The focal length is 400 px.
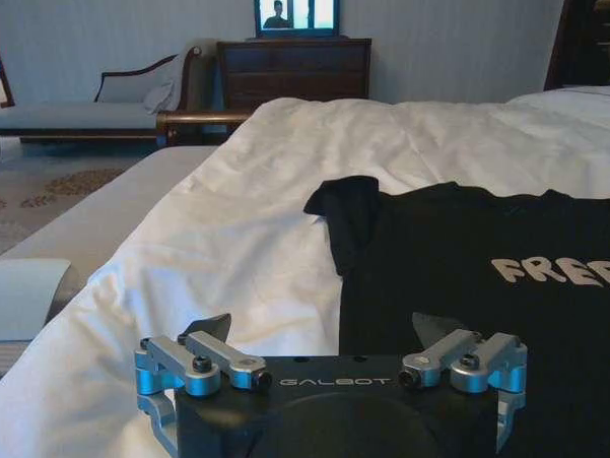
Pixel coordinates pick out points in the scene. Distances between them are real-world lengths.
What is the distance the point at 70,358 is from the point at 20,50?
429.3cm

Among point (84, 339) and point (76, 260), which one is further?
point (76, 260)

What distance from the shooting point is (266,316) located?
0.40 m

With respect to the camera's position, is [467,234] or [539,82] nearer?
[467,234]

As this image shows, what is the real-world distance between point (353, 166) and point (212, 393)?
0.72 meters

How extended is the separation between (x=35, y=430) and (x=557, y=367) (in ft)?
1.28

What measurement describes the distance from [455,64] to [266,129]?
2.85 m

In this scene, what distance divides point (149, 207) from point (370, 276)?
82.8cm

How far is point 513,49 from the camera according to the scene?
3314 mm

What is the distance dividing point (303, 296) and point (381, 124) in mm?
864

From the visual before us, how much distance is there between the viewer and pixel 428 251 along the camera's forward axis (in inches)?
19.10

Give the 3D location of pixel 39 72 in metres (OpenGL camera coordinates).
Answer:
(-2.406, 1.415, -3.567)

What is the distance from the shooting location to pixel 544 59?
3332 millimetres

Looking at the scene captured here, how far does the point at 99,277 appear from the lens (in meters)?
0.42

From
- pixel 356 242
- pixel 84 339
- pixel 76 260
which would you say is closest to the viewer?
pixel 84 339

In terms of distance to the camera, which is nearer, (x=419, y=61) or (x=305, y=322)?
(x=305, y=322)

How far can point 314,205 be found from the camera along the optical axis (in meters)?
0.57

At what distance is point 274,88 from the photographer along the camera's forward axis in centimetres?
309.4

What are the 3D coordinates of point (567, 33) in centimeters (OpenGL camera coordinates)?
(204.0, 152.2, -310.3)

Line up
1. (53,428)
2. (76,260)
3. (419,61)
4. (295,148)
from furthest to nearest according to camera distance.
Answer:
(419,61)
(295,148)
(76,260)
(53,428)

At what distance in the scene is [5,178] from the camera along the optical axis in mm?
2828

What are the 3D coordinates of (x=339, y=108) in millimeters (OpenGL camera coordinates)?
(126, 443, -1468)

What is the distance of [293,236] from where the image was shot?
1.760ft
